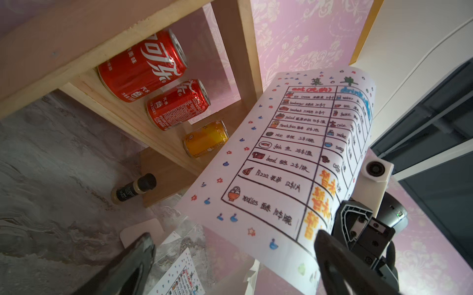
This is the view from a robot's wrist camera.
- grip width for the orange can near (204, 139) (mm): 61
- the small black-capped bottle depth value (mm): 418
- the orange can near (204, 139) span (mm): 116
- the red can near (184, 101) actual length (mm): 116
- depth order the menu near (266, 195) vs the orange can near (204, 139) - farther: orange can
